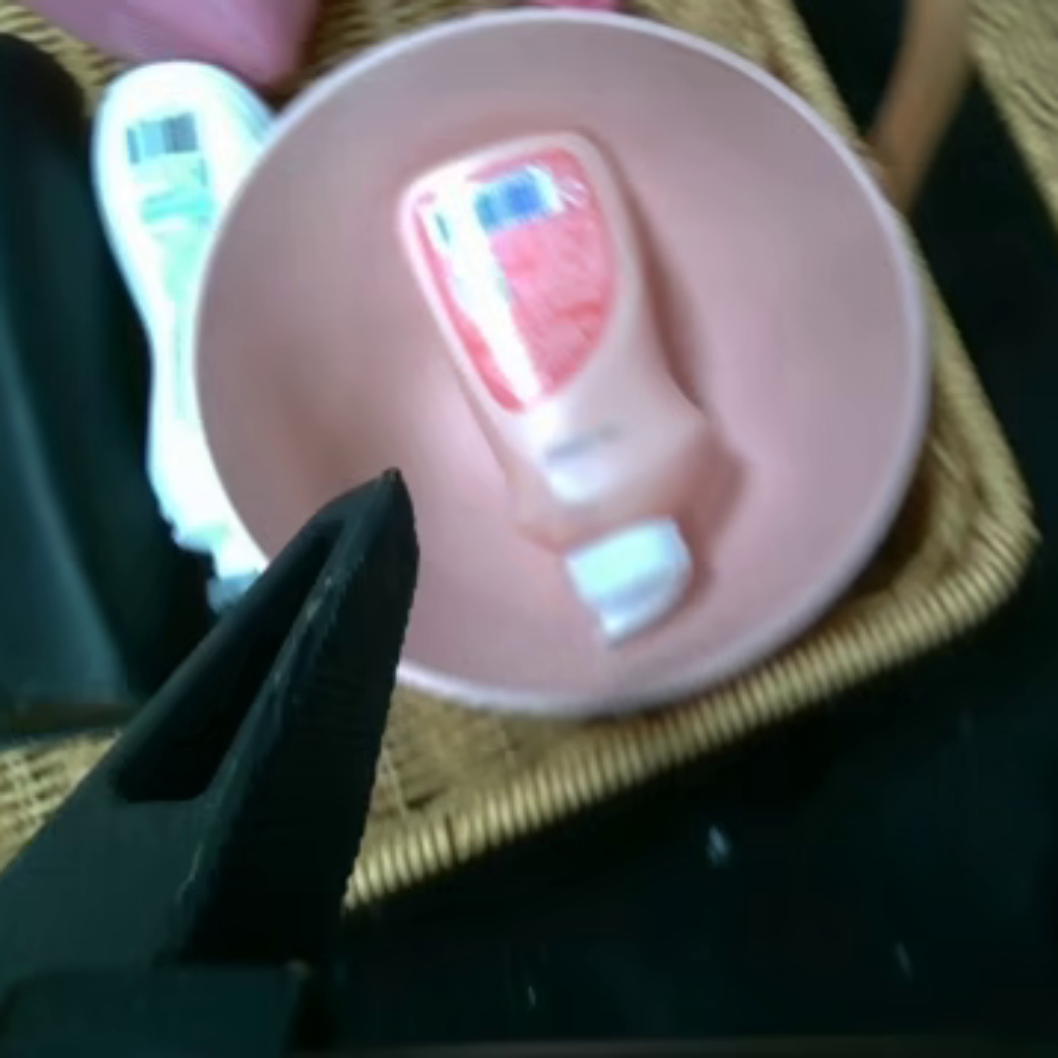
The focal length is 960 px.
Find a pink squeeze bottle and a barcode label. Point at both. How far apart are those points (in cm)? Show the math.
Pink squeeze bottle: pixel (512, 217), depth: about 22.0 cm
Barcode label: pixel (158, 137), depth: about 23.8 cm
Difference in the image plane: about 9.6 cm
Depth difference = 23.8 - 22.0 = 1.8 cm
Total distance = sqrt(difference in the image plane^2 + depth difference^2) = sqrt(9.6^2 + 1.8^2) = 9.8 cm
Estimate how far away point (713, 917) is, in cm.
25.2
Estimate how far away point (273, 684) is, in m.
0.082
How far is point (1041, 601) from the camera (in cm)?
27.2
